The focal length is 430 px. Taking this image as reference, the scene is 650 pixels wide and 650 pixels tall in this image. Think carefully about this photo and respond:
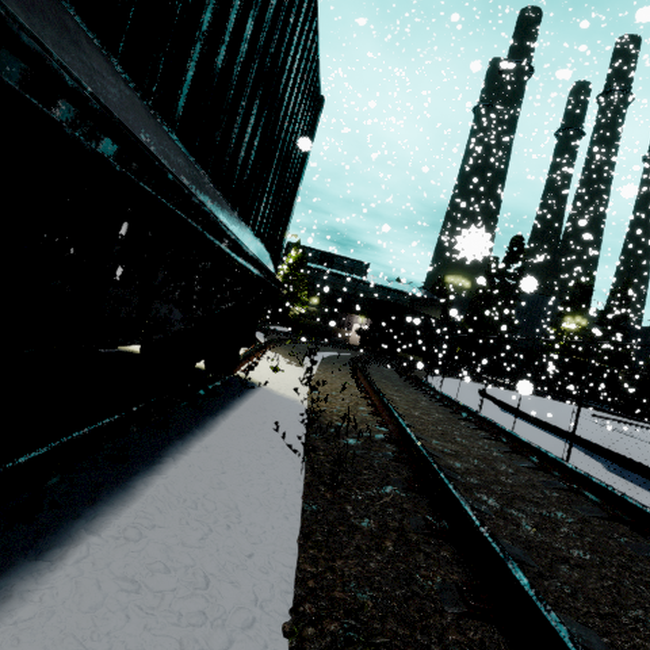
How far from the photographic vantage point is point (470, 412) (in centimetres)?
872

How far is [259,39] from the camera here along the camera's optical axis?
109 inches

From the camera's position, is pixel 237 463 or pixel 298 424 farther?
pixel 298 424

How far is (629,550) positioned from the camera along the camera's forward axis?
3.36 m

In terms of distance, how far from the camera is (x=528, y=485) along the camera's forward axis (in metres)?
4.61

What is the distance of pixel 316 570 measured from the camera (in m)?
2.11

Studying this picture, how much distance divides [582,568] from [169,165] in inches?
131

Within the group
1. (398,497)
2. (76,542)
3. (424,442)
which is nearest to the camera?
(76,542)

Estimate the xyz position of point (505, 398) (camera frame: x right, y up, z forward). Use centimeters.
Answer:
(833, -335, 1980)

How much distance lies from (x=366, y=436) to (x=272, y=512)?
2423mm

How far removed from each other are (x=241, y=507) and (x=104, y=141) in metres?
1.98

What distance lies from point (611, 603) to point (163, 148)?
3217mm

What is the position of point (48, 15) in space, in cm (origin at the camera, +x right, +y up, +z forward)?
(-64, 71, 99)

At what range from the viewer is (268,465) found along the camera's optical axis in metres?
3.21

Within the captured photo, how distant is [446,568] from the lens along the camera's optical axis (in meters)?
2.29

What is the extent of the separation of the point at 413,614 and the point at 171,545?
3.44 ft

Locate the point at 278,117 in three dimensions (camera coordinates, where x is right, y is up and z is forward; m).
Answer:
(-0.42, 1.90, 3.87)

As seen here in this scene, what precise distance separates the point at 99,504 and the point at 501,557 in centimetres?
184

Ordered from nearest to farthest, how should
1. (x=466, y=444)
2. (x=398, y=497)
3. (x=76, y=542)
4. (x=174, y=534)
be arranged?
(x=76, y=542), (x=174, y=534), (x=398, y=497), (x=466, y=444)

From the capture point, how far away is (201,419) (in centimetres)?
356

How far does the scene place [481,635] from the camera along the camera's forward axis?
1.80 m

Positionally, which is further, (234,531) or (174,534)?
(234,531)

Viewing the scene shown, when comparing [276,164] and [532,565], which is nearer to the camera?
[532,565]
